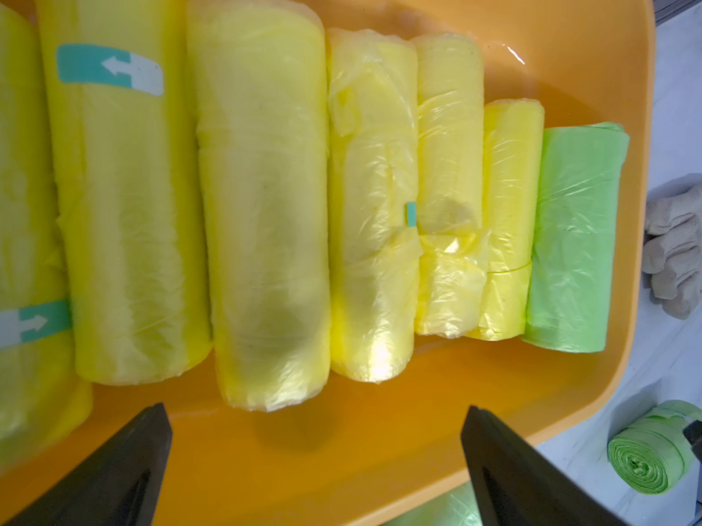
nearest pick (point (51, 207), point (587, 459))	point (51, 207)
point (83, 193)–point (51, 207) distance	14 mm
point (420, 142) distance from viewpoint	141 mm
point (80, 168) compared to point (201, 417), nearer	point (80, 168)
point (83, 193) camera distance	84 mm
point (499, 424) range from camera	87 mm
